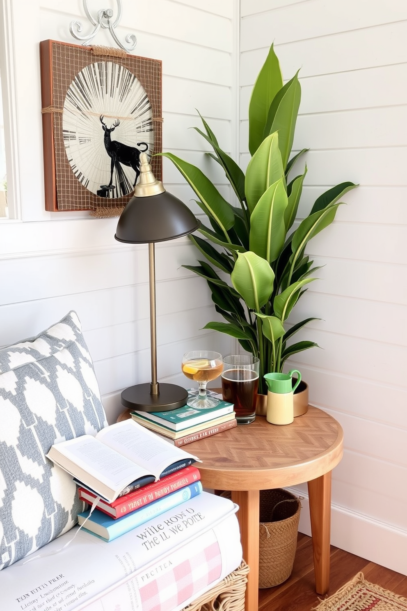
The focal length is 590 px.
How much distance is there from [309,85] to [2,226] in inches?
47.9

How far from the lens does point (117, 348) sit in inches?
82.4

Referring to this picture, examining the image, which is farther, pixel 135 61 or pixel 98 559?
pixel 135 61

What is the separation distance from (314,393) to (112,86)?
136 centimetres

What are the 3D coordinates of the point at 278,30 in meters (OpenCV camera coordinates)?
(0.29, -1.04, 2.24)

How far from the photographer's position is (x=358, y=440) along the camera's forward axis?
222 cm

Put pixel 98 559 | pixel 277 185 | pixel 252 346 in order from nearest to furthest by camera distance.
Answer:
1. pixel 98 559
2. pixel 277 185
3. pixel 252 346

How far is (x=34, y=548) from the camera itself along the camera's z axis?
51.0 inches

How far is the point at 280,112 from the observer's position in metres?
1.94

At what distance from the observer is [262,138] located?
206 cm

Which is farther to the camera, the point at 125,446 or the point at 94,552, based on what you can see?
the point at 125,446

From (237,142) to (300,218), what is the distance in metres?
0.44

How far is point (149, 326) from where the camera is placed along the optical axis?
2.16 meters

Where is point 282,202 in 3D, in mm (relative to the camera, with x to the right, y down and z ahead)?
(249, -324, 1860)

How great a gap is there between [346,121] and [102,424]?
1.33 m

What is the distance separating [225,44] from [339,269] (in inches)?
39.5

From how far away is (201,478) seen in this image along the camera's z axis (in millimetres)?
1638

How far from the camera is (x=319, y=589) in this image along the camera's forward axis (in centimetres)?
203

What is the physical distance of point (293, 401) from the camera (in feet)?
6.55

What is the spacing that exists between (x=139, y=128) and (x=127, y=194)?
0.23 meters

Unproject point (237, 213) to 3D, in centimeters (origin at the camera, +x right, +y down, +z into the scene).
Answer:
(13, -35, 222)

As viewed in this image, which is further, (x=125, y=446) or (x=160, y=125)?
(x=160, y=125)

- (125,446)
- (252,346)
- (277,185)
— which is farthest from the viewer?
(252,346)
